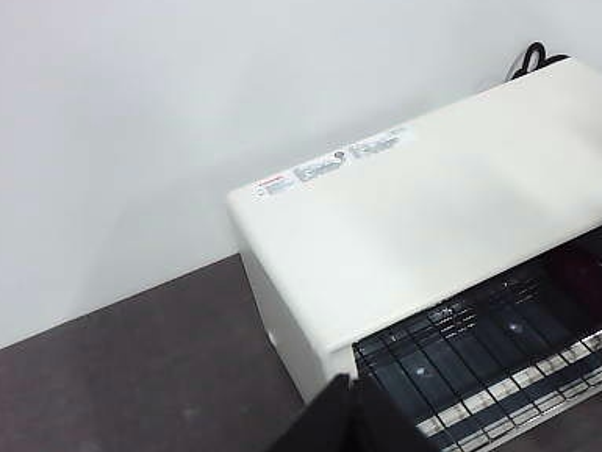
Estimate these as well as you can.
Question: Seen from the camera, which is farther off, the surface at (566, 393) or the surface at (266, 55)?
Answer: the surface at (266, 55)

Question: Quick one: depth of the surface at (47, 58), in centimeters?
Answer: around 67.6 centimeters

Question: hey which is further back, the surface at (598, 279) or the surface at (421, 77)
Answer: the surface at (421, 77)

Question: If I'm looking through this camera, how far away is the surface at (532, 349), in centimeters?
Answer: around 62.7 centimeters

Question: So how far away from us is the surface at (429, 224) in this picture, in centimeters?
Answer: around 52.9 centimeters

